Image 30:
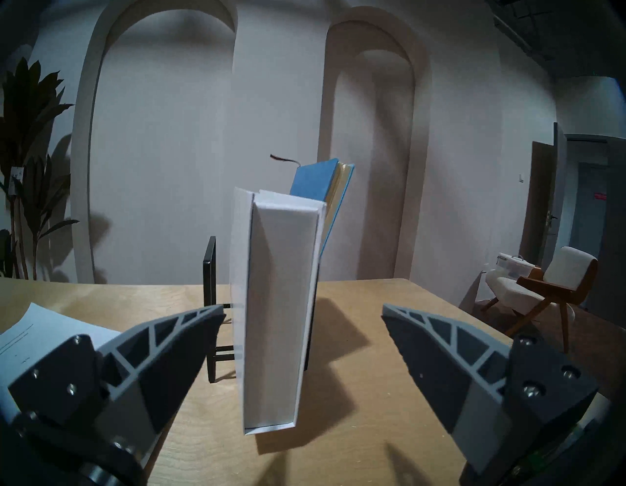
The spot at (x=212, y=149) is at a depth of 1.3 m.
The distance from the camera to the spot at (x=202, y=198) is 1.4 m.
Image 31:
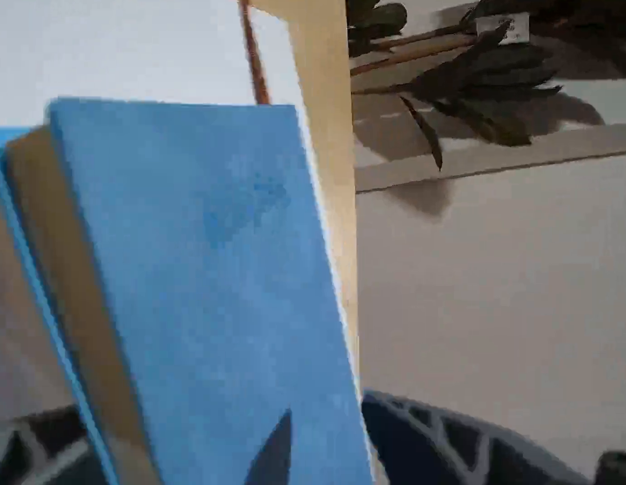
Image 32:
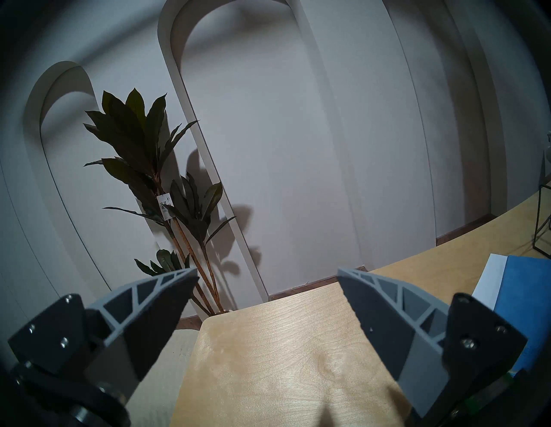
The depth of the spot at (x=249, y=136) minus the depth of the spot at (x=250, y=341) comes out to 0.9 m.
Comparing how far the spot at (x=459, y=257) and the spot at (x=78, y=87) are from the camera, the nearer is the spot at (x=459, y=257).
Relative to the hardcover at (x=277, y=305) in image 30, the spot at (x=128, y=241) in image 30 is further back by 1.1 m.
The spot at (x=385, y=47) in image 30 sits 1.5 m from the camera.
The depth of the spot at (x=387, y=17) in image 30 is 1.3 m.
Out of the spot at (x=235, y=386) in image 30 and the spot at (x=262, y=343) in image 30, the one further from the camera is the spot at (x=235, y=386) in image 30.
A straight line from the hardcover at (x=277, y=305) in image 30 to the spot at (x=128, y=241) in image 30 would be 1.5 m long.
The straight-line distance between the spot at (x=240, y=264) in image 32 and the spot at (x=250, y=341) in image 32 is 1.0 m.
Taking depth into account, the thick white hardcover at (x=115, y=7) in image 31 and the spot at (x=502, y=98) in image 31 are 1.3 m apart.
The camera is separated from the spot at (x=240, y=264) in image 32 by 1.4 m.
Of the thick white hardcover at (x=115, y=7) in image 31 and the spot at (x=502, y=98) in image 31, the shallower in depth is the thick white hardcover at (x=115, y=7) in image 31.
